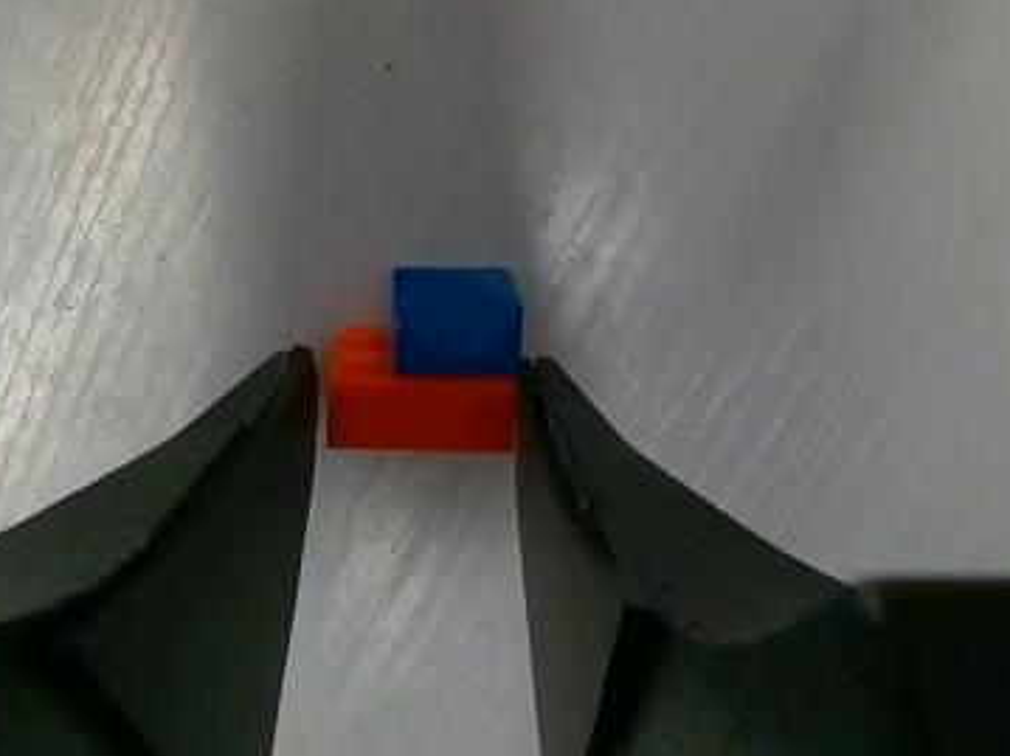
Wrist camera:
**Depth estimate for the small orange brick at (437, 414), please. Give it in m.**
about 0.140 meters

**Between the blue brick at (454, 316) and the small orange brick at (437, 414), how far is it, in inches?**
about 0.5 inches

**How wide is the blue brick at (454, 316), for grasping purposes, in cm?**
about 1.6 centimeters

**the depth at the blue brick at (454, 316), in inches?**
about 5.5 inches

